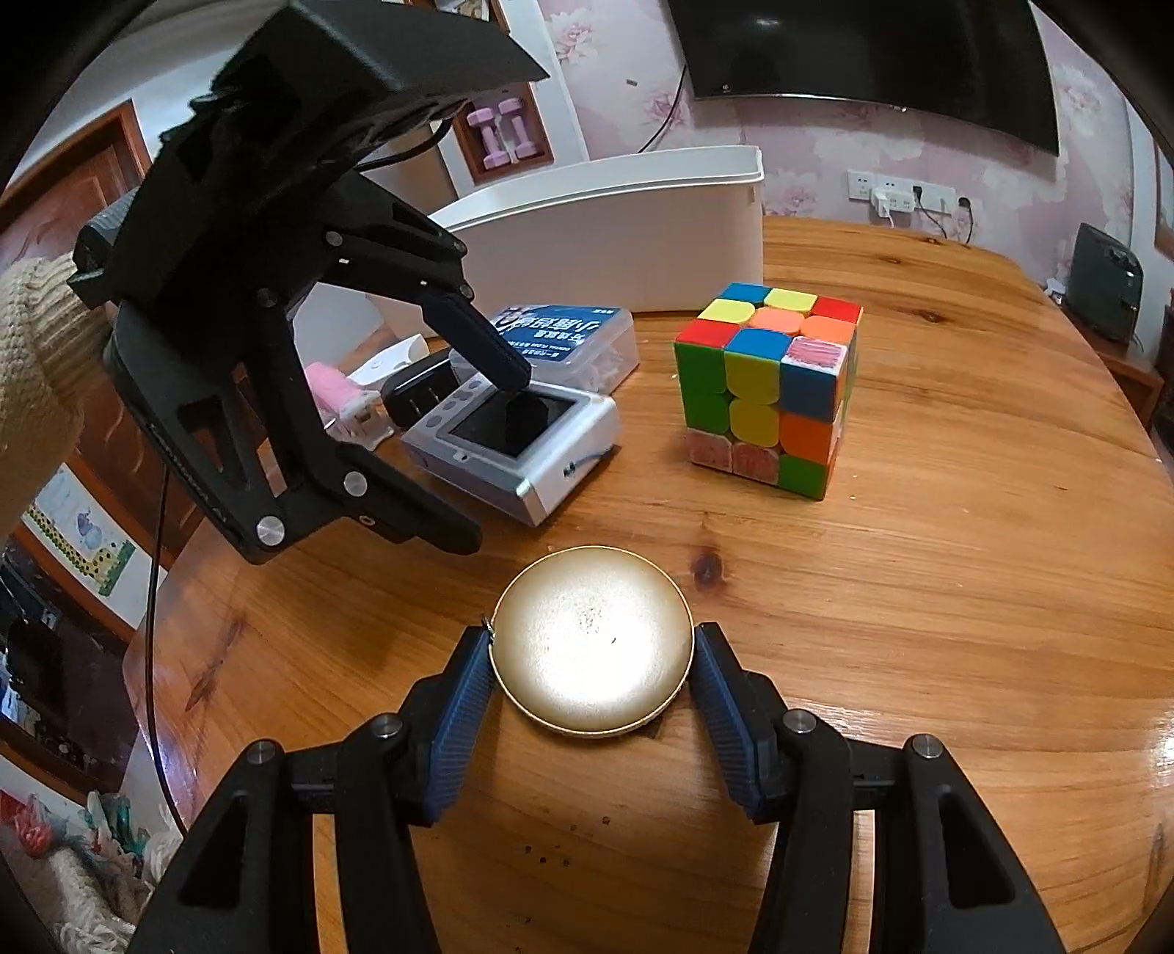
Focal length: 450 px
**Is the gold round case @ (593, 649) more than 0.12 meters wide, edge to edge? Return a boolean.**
false

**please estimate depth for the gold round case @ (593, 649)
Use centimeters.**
10.1 centimeters

